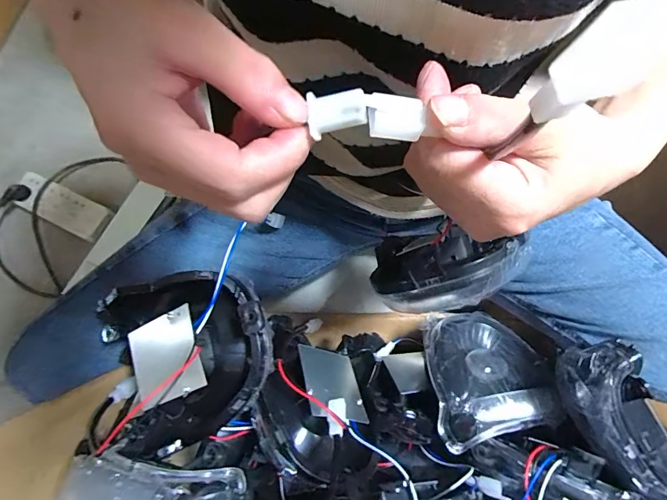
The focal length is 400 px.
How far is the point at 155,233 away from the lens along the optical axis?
0.402 meters

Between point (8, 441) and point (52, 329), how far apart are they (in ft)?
0.289

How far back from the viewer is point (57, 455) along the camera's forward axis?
1.130ft

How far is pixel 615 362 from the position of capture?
0.280m

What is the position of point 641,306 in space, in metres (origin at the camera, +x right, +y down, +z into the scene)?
(0.269, 0.049, 0.323)

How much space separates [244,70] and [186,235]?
291 mm

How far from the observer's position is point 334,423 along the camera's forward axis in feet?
1.005

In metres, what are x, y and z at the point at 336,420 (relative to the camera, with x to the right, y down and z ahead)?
(0.003, 0.131, 0.308)

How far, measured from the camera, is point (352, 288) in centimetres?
49.7

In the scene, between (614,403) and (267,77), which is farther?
(614,403)

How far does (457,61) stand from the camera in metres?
0.172

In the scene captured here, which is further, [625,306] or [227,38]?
[625,306]

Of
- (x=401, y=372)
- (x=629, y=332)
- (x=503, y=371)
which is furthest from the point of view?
(x=401, y=372)

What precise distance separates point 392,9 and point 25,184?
1011mm

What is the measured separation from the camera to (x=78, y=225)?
85.1 centimetres

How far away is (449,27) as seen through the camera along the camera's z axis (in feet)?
0.520

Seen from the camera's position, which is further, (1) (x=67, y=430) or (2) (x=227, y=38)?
(1) (x=67, y=430)

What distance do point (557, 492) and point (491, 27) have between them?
319 mm

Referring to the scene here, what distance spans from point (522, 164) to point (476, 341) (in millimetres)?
309

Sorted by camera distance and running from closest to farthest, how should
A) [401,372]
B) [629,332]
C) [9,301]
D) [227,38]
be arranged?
[227,38]
[629,332]
[401,372]
[9,301]

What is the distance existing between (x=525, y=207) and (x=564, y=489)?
262 mm

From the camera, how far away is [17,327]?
88.2 cm

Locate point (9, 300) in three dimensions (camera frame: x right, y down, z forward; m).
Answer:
(-0.646, 0.103, 0.876)
